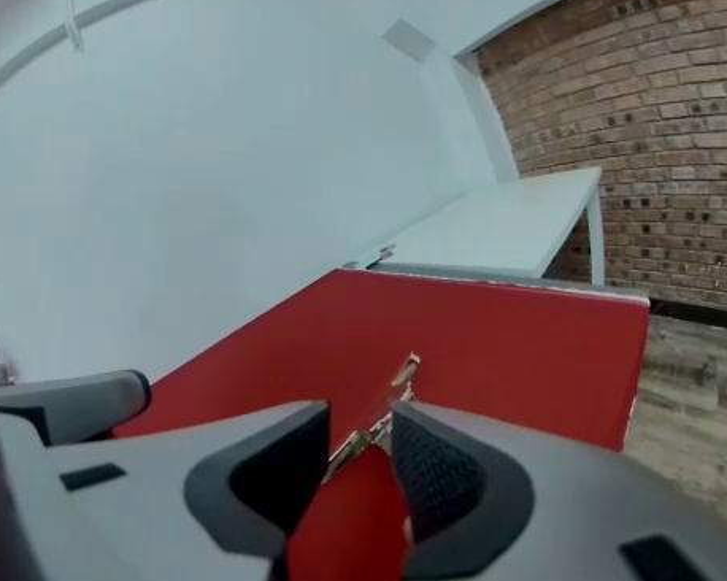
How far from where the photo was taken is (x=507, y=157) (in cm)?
105.2

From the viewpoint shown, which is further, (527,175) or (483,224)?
(527,175)

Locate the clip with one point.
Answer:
[394,386]

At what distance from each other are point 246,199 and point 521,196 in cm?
91.1

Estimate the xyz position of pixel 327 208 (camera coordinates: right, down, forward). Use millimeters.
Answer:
(-127, -294, 824)

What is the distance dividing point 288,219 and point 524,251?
68.3 cm

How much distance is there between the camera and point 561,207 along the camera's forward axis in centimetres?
48.8

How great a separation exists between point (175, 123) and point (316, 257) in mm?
666

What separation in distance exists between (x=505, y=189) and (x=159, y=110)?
4.267ft

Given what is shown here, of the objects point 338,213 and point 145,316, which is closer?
point 145,316

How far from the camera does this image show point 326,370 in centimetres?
36.0

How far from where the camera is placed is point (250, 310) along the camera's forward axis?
74.1 cm

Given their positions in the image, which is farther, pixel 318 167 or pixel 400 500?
pixel 318 167

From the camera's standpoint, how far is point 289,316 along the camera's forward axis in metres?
0.631

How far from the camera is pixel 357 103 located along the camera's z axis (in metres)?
0.818

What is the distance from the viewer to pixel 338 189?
2.734 ft

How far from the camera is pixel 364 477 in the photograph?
0.188 metres

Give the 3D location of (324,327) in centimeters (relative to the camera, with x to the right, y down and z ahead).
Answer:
(-8.1, 7.8, 49.1)
